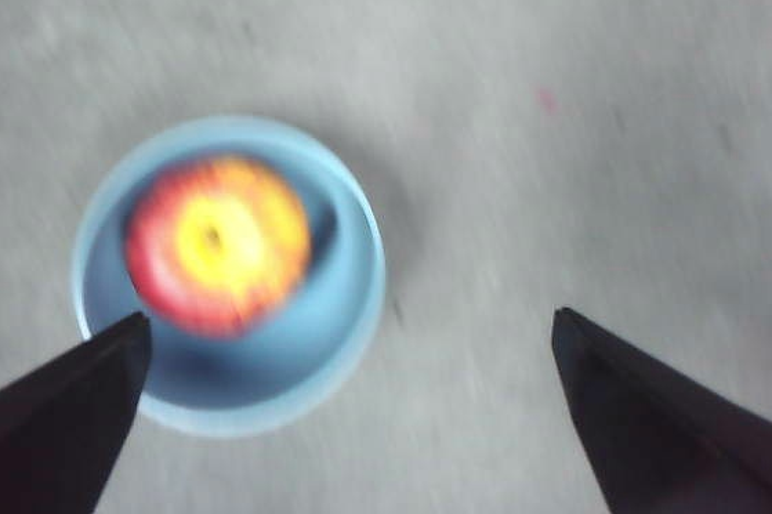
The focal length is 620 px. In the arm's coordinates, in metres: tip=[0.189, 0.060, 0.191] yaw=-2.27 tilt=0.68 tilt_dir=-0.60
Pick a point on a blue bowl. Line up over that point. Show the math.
Blue bowl: at (315, 369)
Where the gripper would land: (377, 355)
Offset right in the picture ≈ -0.023 m
Offset up in the picture ≈ -0.007 m
Picture right, in the arm's axes = (cos(yaw), sin(yaw)) = (cos(-2.27), sin(-2.27)) = (-0.644, -0.765)
Picture up, in the arm's axes = (-sin(yaw), cos(yaw)) = (0.765, -0.644)
Move = offset right · picture right + offset up · picture up = -0.023 · (-0.644, -0.765) + (-0.007) · (0.765, -0.644) = (0.009, 0.022) m
New position = tip + move = (0.189, 0.060) + (0.009, 0.022) = (0.198, 0.082) m
Length of the move = √(0.009² + 0.022²) = 0.024 m
Lined up already (within 0.02 m)? 0.024 ≥ 0.02, so no
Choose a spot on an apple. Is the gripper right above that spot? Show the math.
Apple: at (218, 245)
Where the gripper would land: (377, 355)
Offset right in the picture ≈ -0.059 m
Offset up in the picture ≈ 0.037 m
Picture right, in the arm's axes = (cos(yaw), sin(yaw)) = (cos(-2.27), sin(-2.27)) = (-0.644, -0.765)
Picture up, in the arm's axes = (-sin(yaw), cos(yaw)) = (0.765, -0.644)
Move = offset right · picture right + offset up · picture up = -0.059 · (-0.644, -0.765) + 0.037 · (0.765, -0.644) = (0.066, 0.021) m
New position = tip + move = (0.189, 0.060) + (0.066, 0.021) = (0.255, 0.081) m
Length of the move = √(0.066² + 0.021²) = 0.069 m
Lined up (within 0.02 m)? 0.069 ≥ 0.02, so no
